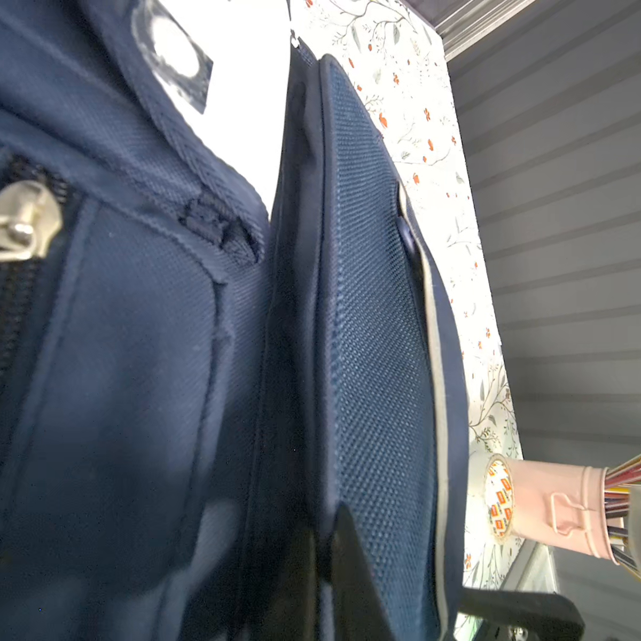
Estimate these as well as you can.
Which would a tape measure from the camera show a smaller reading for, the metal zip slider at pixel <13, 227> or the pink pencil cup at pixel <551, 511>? the metal zip slider
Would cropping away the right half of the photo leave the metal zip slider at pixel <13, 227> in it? yes
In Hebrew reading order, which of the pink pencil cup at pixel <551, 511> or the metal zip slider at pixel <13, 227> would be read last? the metal zip slider
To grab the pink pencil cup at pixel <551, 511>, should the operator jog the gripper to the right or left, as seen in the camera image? right
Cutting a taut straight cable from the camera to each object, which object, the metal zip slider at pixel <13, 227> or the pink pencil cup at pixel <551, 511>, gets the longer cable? the pink pencil cup
